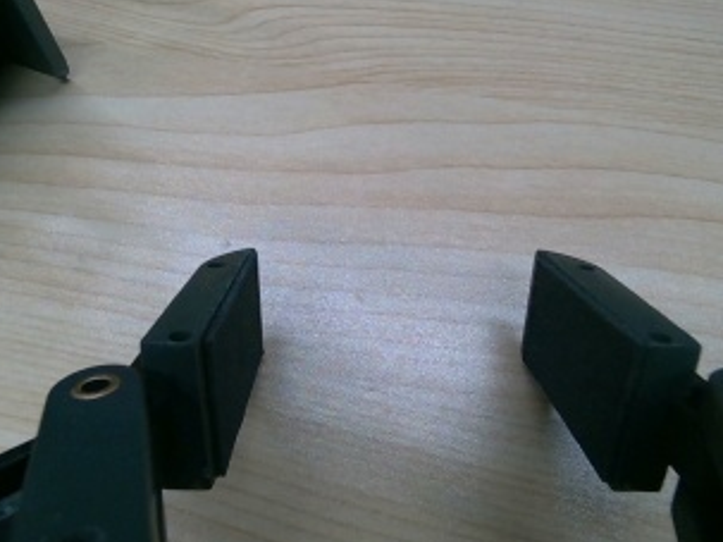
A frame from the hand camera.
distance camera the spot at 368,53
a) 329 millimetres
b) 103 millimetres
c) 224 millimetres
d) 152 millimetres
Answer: d) 152 millimetres
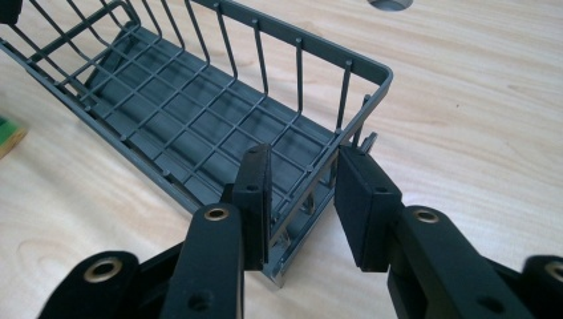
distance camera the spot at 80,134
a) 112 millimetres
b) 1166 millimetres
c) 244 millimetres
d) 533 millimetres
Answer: c) 244 millimetres
